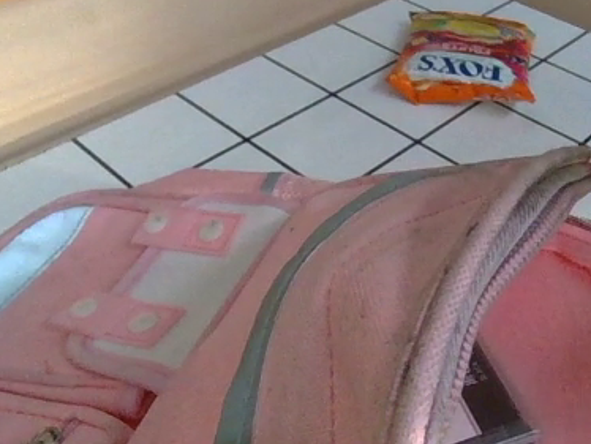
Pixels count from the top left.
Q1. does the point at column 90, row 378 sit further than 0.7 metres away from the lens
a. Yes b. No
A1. b

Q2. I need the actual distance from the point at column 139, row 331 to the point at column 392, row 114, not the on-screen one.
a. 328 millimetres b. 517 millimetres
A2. a

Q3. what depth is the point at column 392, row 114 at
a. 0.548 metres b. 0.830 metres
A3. a

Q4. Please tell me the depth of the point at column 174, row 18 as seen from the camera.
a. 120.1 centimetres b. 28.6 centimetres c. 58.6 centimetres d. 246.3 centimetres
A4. c

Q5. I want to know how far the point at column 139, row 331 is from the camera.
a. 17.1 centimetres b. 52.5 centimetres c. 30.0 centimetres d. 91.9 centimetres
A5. c

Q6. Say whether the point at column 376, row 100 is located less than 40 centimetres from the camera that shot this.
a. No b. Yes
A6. a

